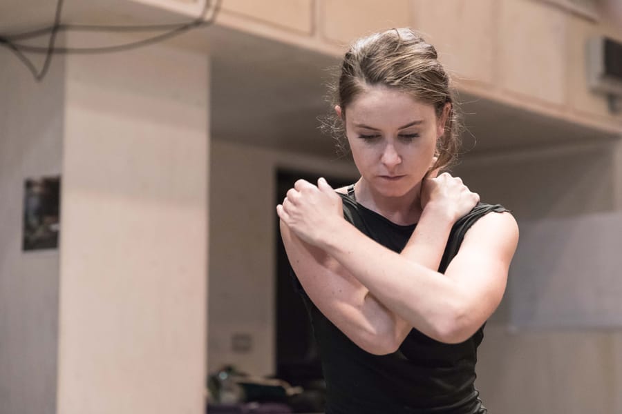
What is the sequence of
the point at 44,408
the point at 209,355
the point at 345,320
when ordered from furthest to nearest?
the point at 209,355 > the point at 44,408 > the point at 345,320

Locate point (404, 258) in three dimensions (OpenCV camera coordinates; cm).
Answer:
(15, 8, 272)

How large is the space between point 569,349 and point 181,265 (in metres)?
4.71

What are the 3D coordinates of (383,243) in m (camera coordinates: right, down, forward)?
(0.13, 0.07, 3.04)

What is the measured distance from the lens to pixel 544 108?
9.59 m

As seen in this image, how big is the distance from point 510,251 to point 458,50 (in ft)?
19.4

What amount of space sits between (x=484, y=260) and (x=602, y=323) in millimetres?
8257

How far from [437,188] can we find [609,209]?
26.5 feet

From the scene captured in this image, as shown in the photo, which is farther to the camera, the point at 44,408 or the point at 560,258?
the point at 560,258

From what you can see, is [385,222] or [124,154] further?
[124,154]

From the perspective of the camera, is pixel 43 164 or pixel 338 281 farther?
pixel 43 164

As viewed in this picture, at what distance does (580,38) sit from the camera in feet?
33.8

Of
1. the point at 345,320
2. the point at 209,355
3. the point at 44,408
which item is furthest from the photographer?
the point at 209,355

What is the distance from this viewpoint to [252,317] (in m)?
11.2

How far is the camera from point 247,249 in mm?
11211

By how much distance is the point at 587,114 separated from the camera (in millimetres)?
10180

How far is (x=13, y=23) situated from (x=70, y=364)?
1380 mm

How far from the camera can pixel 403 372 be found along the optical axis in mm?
2811

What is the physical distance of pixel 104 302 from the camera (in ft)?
21.6

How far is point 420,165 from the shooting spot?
286 cm

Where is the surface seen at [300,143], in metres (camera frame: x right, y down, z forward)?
(-0.07, -0.42, 11.46)

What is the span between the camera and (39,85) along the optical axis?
682 centimetres

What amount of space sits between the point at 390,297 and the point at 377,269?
57 millimetres
